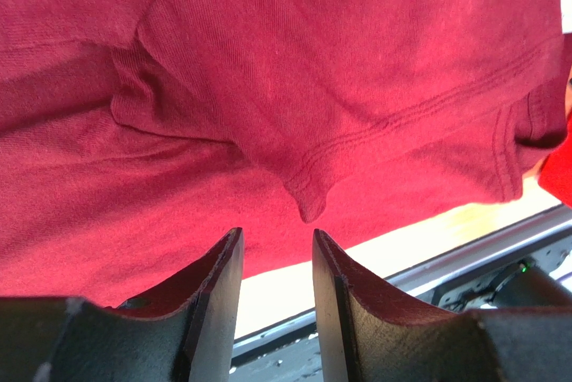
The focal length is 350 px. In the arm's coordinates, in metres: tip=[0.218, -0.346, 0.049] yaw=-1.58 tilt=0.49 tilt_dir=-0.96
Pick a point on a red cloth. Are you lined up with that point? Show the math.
Red cloth: at (139, 115)
Spot straight below the gripper: (248, 191)
Error right in the picture ~ -0.044 m
Error up in the picture ~ 0.053 m
Picture right, in the arm's axes = (cos(yaw), sin(yaw)) = (cos(-1.58), sin(-1.58)) = (-0.009, -1.000)
Picture up, in the arm's axes = (-sin(yaw), cos(yaw)) = (1.000, -0.009)
Move = error right * picture right + error up * picture up = -0.044 * (-0.009, -1.000) + 0.053 * (1.000, -0.009) = (0.053, 0.044) m
New position = tip + move = (0.218, -0.346) + (0.053, 0.044) = (0.271, -0.302) m
Distance to move = sqrt(0.053**2 + 0.044**2) = 0.069 m
Lined up (within 0.02 m)? 0.069 >= 0.02, so no
